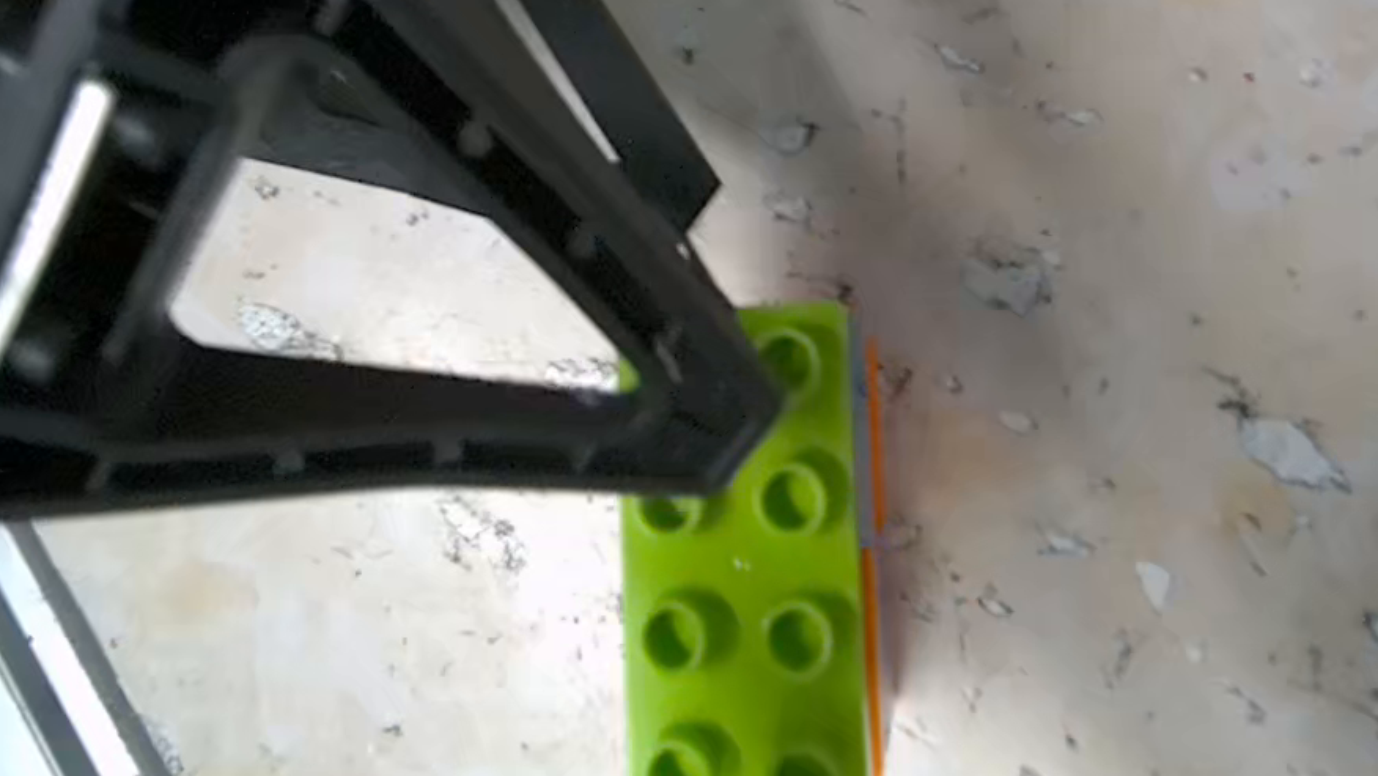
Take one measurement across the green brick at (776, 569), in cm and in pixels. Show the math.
Real span: about 3.1 cm
Edge pixels: (623, 569), (867, 569)
Span in the image = 867 - 623 = 244 px
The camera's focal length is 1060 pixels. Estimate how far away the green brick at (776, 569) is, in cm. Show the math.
Depth = focal length * real span / span in the image = 1060 * 3.1 / 244 = 13.5 cm
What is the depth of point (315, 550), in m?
0.227
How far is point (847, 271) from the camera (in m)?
0.203
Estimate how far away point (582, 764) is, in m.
0.209
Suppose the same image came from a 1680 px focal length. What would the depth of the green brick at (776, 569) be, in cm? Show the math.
Depth = focal length * real span / span in the image = 1680 * 3.1 / 244 = 21.3 cm
